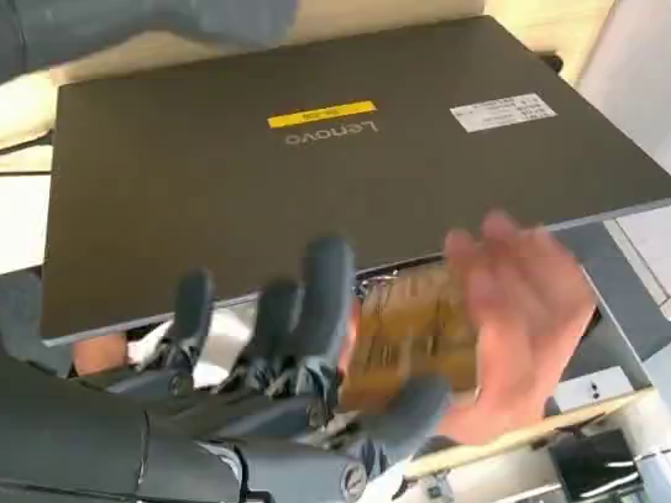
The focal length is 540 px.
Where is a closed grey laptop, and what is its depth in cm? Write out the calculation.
Pixel: (335, 162)
Opposite edges: (48, 216), (590, 104)
Size in pixels = sqrt((590 - 48)^2 + (216 - 104)^2) = 553 px
Real size ≈ 36.5 cm
Depth = focal length * real size / size in pixels = 540 * 36.5 / 553 = 35.6 cm
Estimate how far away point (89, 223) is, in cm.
31.3
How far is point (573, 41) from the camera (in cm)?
52.4
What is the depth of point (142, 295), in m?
0.277
